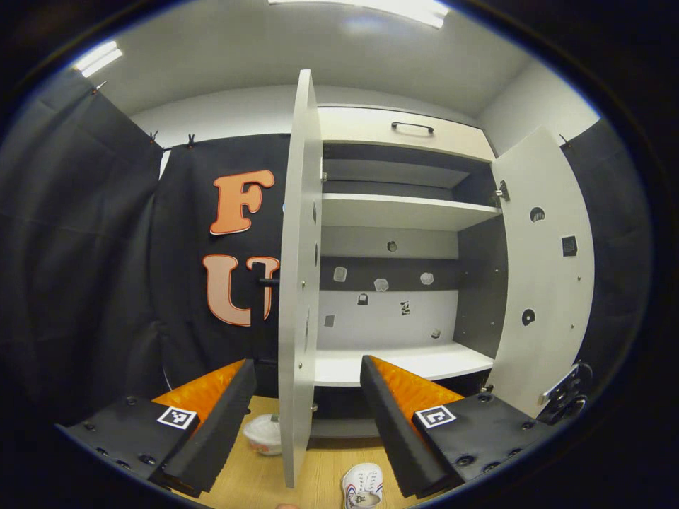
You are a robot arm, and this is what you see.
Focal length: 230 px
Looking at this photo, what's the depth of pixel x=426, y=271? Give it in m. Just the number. 0.719
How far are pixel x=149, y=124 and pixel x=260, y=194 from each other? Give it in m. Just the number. 1.407
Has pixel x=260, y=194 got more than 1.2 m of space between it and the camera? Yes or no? No
